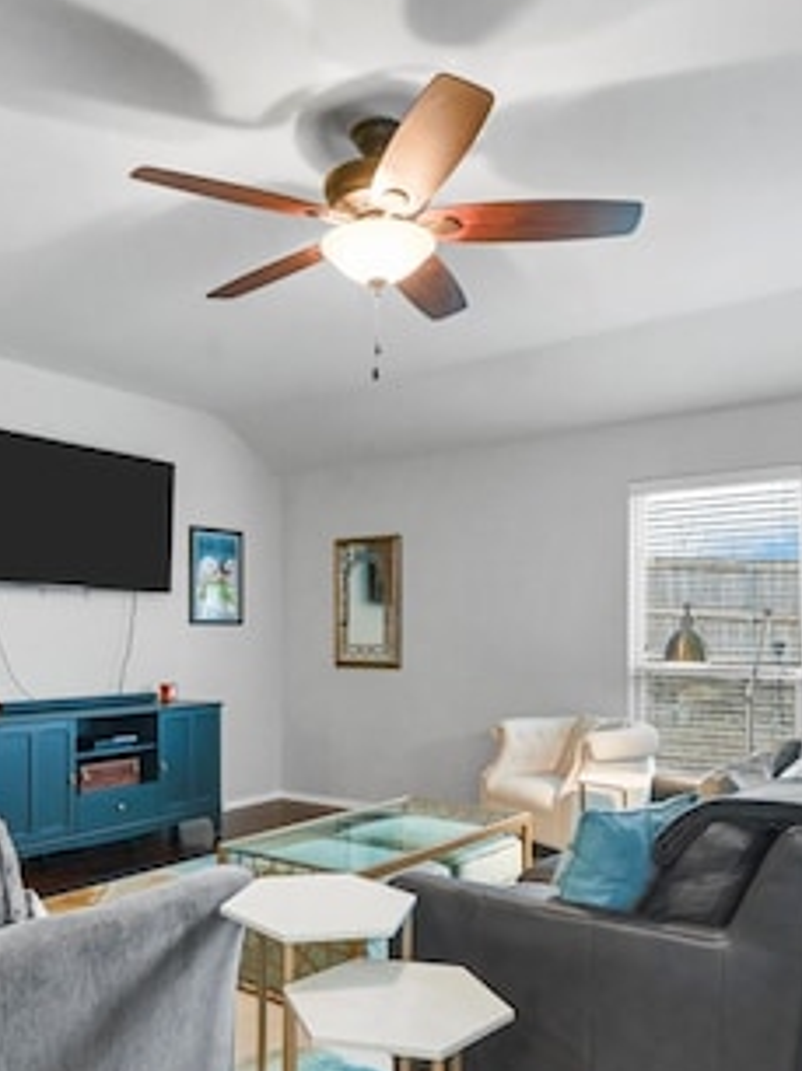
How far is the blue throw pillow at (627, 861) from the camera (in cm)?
210.9
